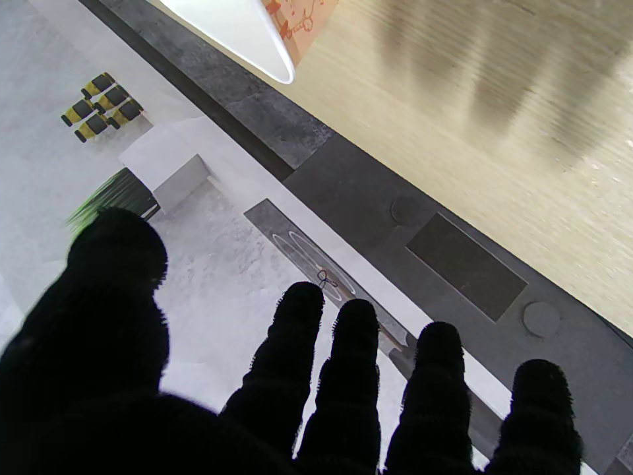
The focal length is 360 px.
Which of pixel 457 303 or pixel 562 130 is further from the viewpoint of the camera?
pixel 457 303

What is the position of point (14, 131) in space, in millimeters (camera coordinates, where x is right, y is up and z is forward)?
(-459, 160, 529)

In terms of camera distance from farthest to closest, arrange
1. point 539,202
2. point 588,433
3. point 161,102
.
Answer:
point 161,102, point 588,433, point 539,202

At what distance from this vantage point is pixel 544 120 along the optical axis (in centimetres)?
17.7

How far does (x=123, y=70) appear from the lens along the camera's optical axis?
0.54 m

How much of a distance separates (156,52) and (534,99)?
0.55 m

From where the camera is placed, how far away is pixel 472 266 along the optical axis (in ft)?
1.32

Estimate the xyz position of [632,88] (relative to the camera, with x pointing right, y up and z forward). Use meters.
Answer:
(0.115, 0.054, 0.133)

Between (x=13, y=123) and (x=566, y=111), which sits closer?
(x=566, y=111)

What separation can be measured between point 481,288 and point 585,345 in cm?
11.1

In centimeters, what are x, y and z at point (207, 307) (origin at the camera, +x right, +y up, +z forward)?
(-13.0, -8.4, 42.4)

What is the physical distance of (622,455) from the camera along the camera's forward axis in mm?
344

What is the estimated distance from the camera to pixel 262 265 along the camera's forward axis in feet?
1.41

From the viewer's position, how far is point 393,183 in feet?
1.44

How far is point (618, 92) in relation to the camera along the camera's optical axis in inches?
5.45

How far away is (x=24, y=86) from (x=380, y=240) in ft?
1.98

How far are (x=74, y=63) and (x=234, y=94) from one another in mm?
279

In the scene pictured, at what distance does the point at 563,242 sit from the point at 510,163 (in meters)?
0.08

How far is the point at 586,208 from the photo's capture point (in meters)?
0.21

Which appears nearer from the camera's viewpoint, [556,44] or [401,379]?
[556,44]

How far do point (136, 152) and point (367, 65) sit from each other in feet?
1.21

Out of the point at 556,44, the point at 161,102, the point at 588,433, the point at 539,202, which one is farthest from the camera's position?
the point at 161,102

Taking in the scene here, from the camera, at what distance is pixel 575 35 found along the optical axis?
0.428 ft
